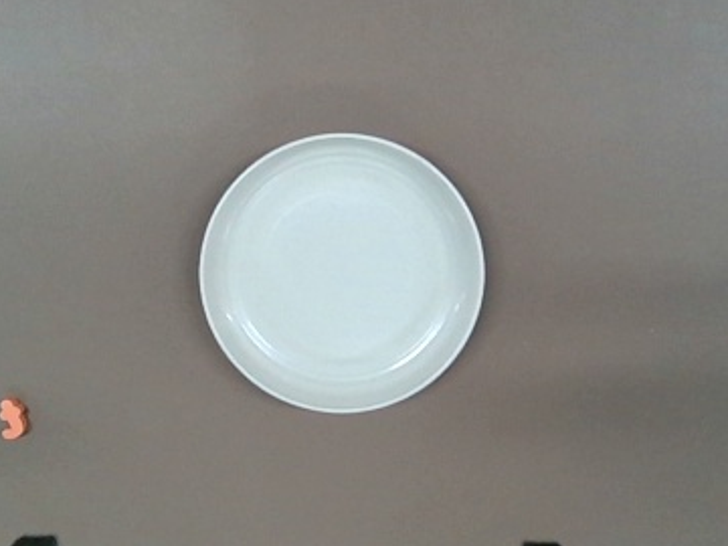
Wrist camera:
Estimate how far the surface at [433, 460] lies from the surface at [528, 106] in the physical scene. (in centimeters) 27.1
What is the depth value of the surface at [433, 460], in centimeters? 59.7
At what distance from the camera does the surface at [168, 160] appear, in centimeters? 55.5
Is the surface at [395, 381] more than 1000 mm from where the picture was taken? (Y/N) N
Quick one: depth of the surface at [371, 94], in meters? 0.548
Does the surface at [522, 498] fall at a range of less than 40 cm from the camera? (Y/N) N
